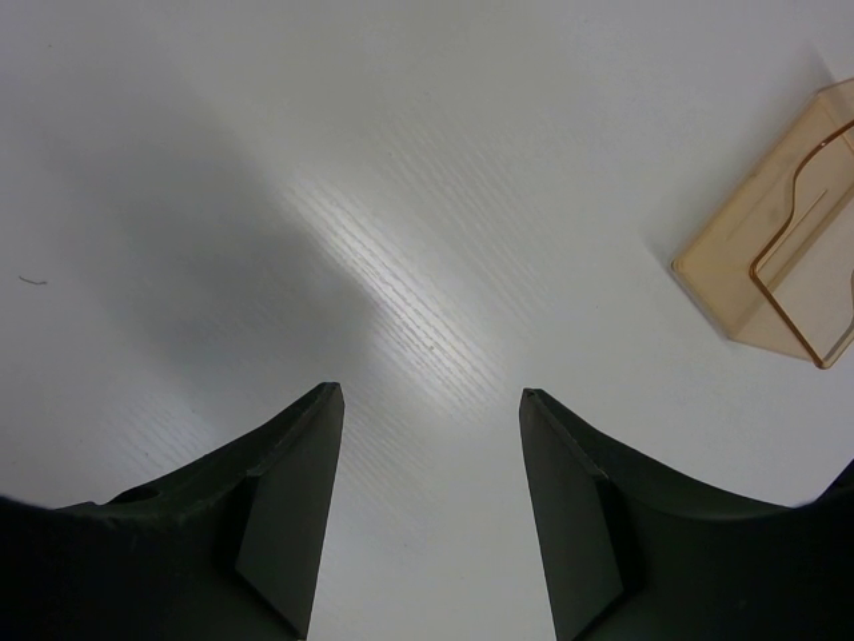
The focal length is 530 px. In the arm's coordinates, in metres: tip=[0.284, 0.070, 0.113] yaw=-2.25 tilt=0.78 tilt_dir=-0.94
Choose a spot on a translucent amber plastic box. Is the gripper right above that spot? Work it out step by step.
Translucent amber plastic box: at (795, 294)
Spot straight below the gripper: (367, 341)
Offset right in the image ≈ 0.279 m
Offset up in the image ≈ 0.021 m
Image right, in the arm's axes = (cos(yaw), sin(yaw)) = (cos(-2.25), sin(-2.25)) = (-0.628, -0.778)
Image up, in the arm's axes = (-sin(yaw), cos(yaw)) = (0.778, -0.628)
Move = offset right × image right + offset up × image up = 0.279 × (-0.628, -0.778) + 0.021 × (0.778, -0.628) = (-0.159, -0.230) m
New position = tip + move = (0.284, 0.070) + (-0.159, -0.230) = (0.125, -0.160) m
Distance to move = √((-0.159)² + (-0.230)²) = 0.280 m
Lined up (within 0.02 m)? 0.280 ≥ 0.02, so no
